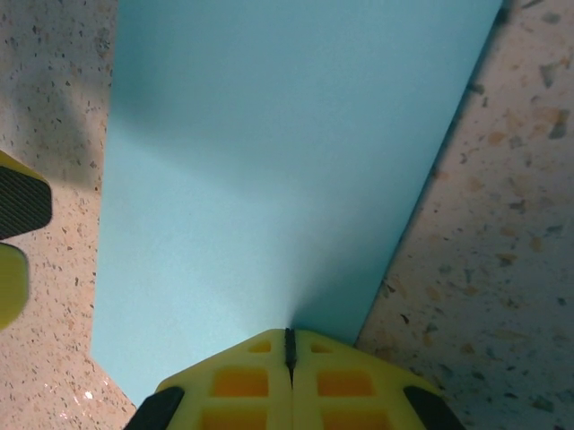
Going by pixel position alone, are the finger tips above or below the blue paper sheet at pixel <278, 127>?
Below.
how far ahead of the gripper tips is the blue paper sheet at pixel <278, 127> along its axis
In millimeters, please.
17 mm.
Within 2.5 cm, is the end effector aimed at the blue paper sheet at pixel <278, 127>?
No.
